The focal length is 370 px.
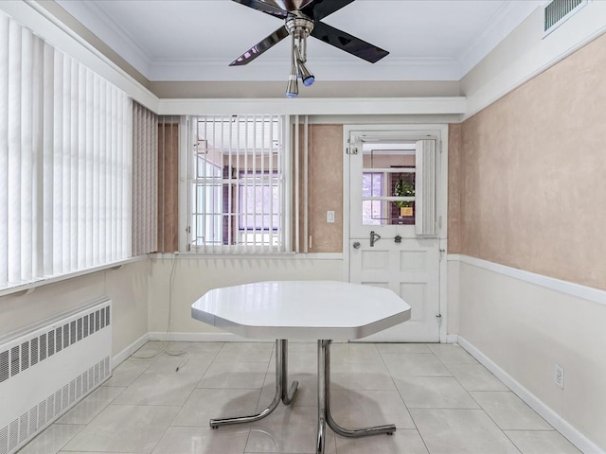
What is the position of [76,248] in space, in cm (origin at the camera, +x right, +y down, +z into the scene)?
(-143, 13, 233)

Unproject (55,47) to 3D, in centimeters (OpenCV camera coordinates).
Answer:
(-139, -100, 207)

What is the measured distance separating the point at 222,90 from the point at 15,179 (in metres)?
2.10

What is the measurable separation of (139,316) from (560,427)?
126 inches

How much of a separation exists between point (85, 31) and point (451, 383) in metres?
3.54

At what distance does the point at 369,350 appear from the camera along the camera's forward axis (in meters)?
3.33

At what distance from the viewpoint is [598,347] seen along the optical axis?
1784 millimetres

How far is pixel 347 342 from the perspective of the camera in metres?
3.56

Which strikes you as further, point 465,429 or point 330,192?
point 330,192

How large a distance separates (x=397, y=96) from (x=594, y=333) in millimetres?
2498

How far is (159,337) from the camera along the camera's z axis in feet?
11.7

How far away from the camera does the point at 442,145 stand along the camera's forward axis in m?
3.51

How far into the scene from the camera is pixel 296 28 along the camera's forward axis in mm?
1833

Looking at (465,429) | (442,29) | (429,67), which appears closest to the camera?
(465,429)

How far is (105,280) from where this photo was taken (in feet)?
9.11

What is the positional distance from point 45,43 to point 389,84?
2.70 metres

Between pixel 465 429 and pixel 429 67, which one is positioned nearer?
pixel 465 429

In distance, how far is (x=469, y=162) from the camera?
3309mm

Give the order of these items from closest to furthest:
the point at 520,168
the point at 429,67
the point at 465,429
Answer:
1. the point at 465,429
2. the point at 520,168
3. the point at 429,67

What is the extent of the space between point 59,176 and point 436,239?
121 inches

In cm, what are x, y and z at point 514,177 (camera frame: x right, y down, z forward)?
(145, -34, 254)

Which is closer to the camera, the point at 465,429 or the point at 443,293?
the point at 465,429

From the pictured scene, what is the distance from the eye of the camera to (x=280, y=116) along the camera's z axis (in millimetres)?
3455
